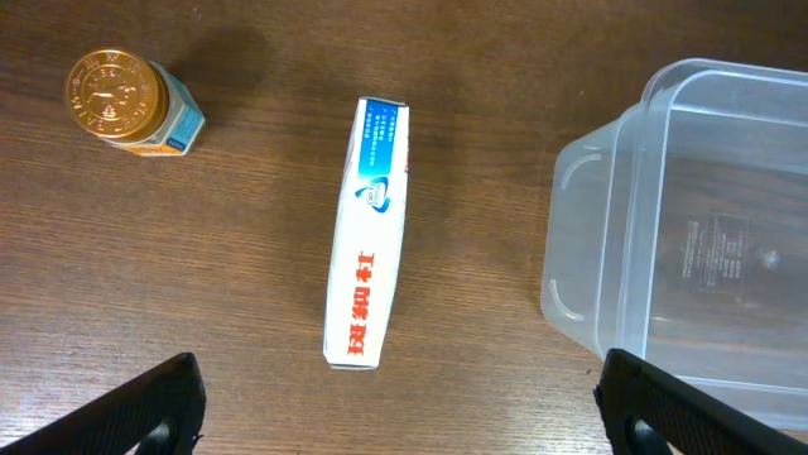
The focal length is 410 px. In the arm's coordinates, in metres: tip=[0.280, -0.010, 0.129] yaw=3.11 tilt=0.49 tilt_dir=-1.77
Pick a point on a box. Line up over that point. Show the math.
Box: at (369, 231)
Where the gripper would land: (384, 308)
Error right in the picture ≈ -0.008 m
Error up in the picture ≈ 0.035 m
Picture right, in the arm's axes = (cos(yaw), sin(yaw)) = (cos(3.11), sin(3.11)) = (-1.000, 0.032)
Picture up, in the arm's axes = (-sin(yaw), cos(yaw)) = (-0.032, -1.000)
Move = error right × picture right + error up × picture up = -0.008 × (-1.000, 0.032) + 0.035 × (-0.032, -1.000) = (0.007, -0.035) m
Target = tip + move = (0.280, -0.010) + (0.007, -0.035) = (0.287, -0.045) m
Distance to move = √(0.007² + (-0.035)²) = 0.036 m
Lined up before moving (within 0.02 m)? 0.036 ≥ 0.02, so no
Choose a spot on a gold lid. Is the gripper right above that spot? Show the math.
Gold lid: at (116, 90)
Where the gripper would land: (384, 308)
Error right in the picture ≈ -0.116 m
Error up in the picture ≈ 0.093 m
Picture right, in the arm's axes = (cos(yaw), sin(yaw)) = (cos(3.11), sin(3.11)) = (-1.000, 0.032)
Picture up, in the arm's axes = (-sin(yaw), cos(yaw)) = (-0.032, -1.000)
Move = error right × picture right + error up × picture up = -0.116 × (-1.000, 0.032) + 0.093 × (-0.032, -1.000) = (0.113, -0.097) m
Target = tip + move = (0.280, -0.010) + (0.113, -0.097) = (0.393, -0.107) m
Distance to move = √(0.113² + (-0.097)²) = 0.149 m
Lined up (within 0.02 m)? 0.149 ≥ 0.02, so no
